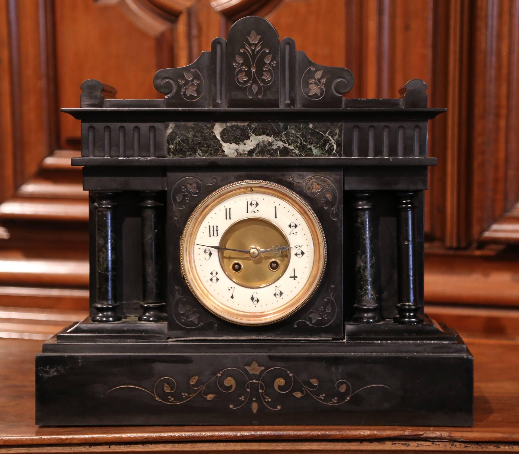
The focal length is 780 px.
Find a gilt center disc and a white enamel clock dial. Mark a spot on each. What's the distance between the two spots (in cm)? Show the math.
Gilt center disc: at (250, 263), depth ≈ 75.6 cm
White enamel clock dial: at (253, 252), depth ≈ 74.7 cm
Difference across the image ≈ 1.2 cm
Depth difference = 75.6 - 74.7 = 0.9 cm
Distance = √(difference across the image² + depth difference²) = √(1.2² + 0.9²) = 1.5 cm
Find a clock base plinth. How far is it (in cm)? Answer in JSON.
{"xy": [250, 381], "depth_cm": 73.4}
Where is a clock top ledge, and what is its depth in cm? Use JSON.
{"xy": [253, 112], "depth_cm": 74.6}
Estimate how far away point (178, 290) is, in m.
0.75
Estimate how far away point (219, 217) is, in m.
0.75
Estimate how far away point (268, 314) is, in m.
0.74
